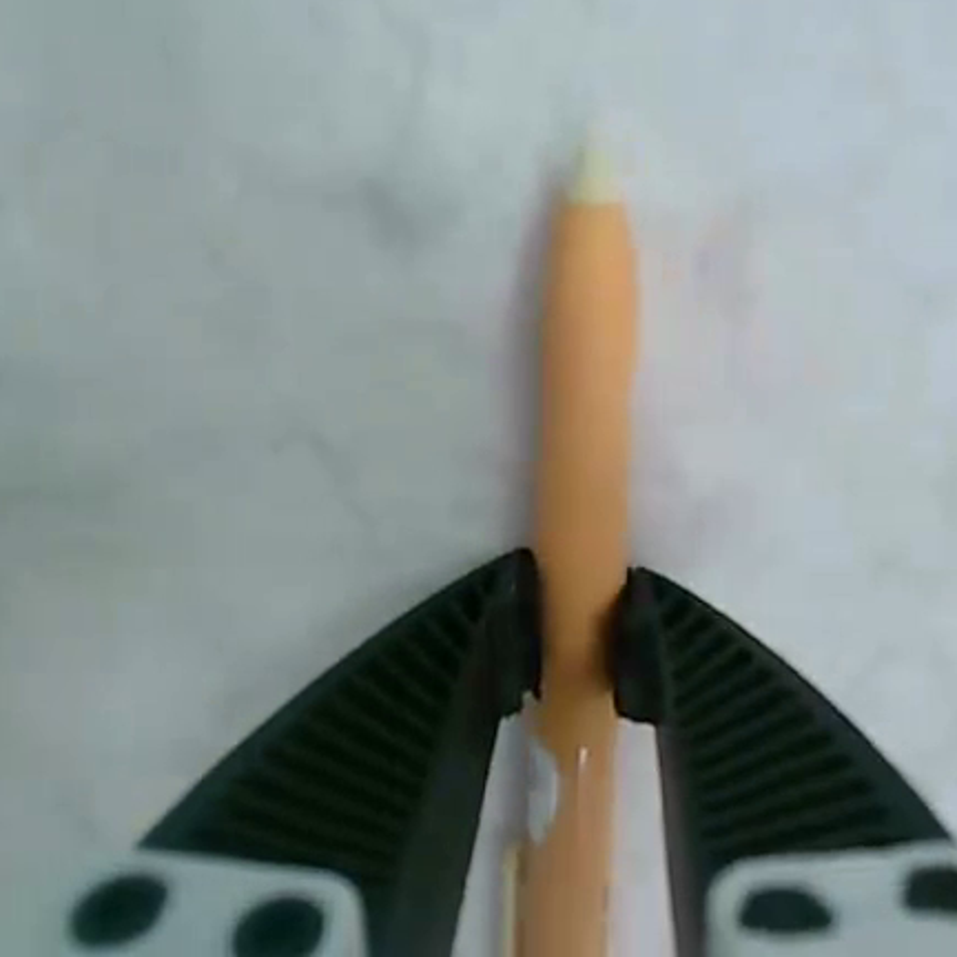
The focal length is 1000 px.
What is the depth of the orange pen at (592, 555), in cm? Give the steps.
Real size ≈ 1.2 cm
Opposite edges: (534, 552), (627, 557)
Size in pixels = sqrt((627 - 534)^2 + (557 - 552)^2) = 93 px
Distance = focal length * real size / size in pixels = 1000 * 1.2 / 93 = 12.9 cm
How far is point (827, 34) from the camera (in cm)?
12.2
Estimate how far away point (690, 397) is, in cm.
13.0
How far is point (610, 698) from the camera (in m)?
0.125
